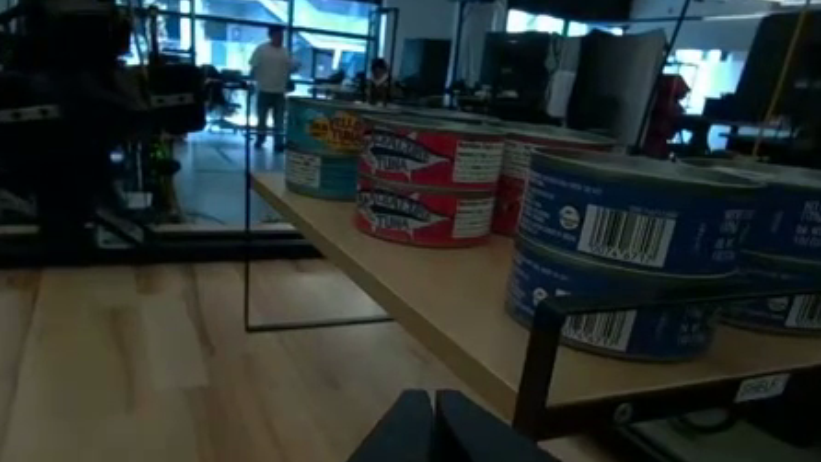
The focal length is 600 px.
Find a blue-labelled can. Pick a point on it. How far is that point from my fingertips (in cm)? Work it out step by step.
Where the fingertips would meet: at (432, 414), depth ≈ 10.9 cm
Blue-labelled can: at (648, 216), depth ≈ 19.8 cm
Forward = object depth − fingertip depth = 19.8 − 10.9 = 8.9 cm
Right of the fingertips ≈ 8.1 cm
Down from the fingertips ≈ -5.1 cm
Straight-line distance = √(forward² + right² + down²) = √(8.9² + 8.1² + (-5.1)²) = 13.1 cm
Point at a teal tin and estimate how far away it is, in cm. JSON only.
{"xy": [321, 172], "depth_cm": 42.4}
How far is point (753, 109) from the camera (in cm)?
261.3
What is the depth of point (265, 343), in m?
0.537
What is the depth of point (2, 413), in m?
0.398
